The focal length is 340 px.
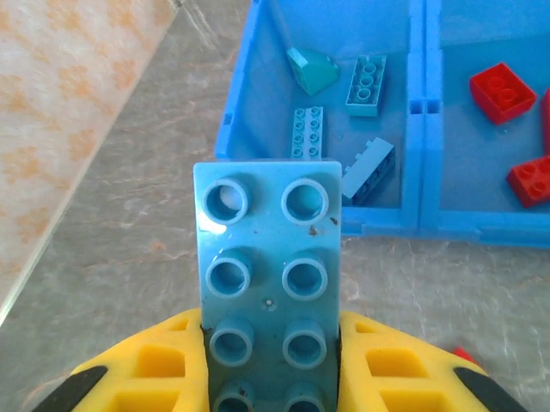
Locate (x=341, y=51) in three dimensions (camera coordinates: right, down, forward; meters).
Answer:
(0.072, -0.174, 0.382)

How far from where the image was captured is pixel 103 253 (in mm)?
406

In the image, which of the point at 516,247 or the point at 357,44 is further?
the point at 357,44

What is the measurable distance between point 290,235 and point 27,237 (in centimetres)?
57.4

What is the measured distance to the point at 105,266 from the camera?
0.397 m

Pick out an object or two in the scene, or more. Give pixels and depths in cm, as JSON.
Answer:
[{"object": "light-blue brick", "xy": [266, 283], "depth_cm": 7.4}]

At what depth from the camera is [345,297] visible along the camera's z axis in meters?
0.300

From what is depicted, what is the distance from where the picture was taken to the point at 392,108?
0.348 m

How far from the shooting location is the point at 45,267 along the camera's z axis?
1.404ft

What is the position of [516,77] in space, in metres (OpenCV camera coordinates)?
(0.212, -0.112, 0.295)

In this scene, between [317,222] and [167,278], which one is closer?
[317,222]

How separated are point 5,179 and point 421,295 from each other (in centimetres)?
53.9

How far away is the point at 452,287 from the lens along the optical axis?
0.276 meters

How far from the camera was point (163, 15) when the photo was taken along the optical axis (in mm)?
613

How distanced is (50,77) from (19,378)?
39.3 centimetres

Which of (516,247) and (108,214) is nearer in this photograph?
(516,247)

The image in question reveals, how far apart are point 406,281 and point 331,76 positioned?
0.767 ft

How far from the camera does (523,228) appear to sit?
0.745ft
